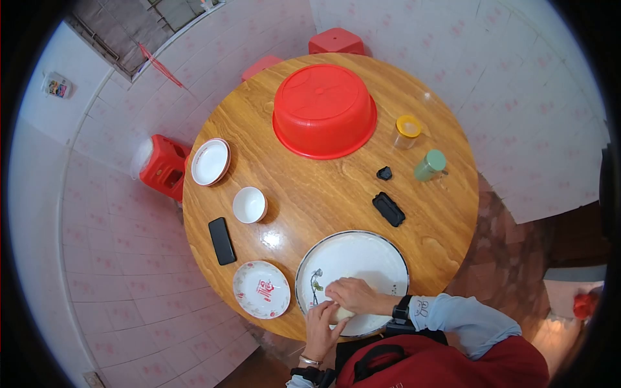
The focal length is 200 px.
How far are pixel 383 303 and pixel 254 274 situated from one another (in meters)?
0.421

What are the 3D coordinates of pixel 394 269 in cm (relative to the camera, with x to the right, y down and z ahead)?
(24.5, 22.8, 53.7)

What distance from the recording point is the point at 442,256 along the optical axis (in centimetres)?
53.8

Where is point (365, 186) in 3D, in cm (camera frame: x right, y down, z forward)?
(16.6, -2.4, 62.1)

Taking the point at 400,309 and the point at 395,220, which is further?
the point at 395,220

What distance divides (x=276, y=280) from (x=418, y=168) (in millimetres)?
576

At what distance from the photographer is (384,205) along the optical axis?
589mm

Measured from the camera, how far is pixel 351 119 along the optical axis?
22.40 inches

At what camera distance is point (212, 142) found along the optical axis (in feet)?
2.371

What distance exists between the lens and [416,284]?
20.78 inches

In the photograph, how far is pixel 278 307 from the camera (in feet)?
1.857

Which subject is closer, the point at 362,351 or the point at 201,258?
the point at 362,351

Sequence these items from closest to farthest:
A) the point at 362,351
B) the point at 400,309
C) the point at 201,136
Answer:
the point at 400,309 → the point at 362,351 → the point at 201,136

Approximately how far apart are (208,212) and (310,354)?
600 millimetres

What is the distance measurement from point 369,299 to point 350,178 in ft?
1.236

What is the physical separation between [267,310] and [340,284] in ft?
1.022

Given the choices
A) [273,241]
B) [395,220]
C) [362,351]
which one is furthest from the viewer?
[273,241]

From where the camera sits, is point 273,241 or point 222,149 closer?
point 273,241

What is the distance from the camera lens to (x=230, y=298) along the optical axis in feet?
2.050

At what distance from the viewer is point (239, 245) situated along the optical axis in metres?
0.644

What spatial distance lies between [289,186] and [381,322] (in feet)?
1.793

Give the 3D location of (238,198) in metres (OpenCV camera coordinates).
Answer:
(-0.232, 0.012, 0.596)

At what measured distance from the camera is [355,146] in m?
0.649
